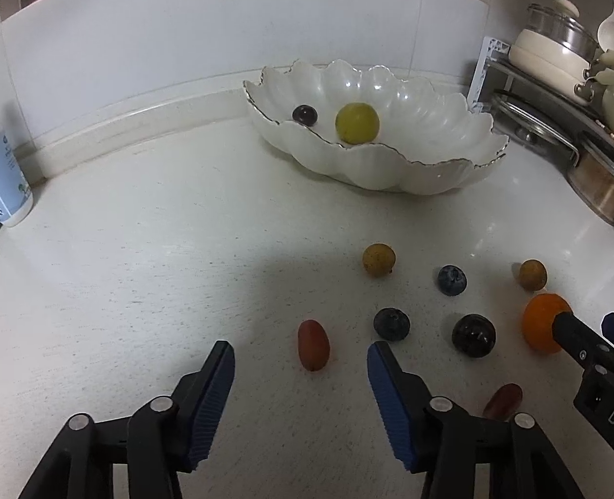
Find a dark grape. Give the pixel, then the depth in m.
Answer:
[304, 114], 0.322 m

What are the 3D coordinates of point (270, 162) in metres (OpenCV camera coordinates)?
(-0.037, -0.090, 0.297)

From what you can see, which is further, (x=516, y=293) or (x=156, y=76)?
(x=156, y=76)

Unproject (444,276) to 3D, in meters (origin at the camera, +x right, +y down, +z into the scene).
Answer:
(0.096, 0.018, 0.194)

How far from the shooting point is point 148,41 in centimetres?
25.6

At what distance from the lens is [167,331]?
167mm

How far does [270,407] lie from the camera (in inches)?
5.58

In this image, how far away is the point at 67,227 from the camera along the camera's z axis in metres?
0.226

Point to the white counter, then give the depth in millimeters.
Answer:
(119,280), 189 millimeters

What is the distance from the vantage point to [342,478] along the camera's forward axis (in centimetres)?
11.7

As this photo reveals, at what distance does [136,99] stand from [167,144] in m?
0.082

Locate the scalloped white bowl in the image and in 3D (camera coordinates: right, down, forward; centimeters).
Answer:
(377, 159), at (4.9, -6.3, 19.7)

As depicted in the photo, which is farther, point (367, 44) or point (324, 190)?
point (367, 44)

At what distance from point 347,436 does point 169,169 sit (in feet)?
0.955

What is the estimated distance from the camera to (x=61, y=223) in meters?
0.229

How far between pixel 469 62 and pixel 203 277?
0.621m

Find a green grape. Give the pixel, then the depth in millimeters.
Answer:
[357,122], 289 millimeters

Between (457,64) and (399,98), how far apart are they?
0.236 metres

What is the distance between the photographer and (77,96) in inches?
10.03

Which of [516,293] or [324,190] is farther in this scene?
[324,190]

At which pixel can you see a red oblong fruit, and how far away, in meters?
(313, 345), 0.155 meters

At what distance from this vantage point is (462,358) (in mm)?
163
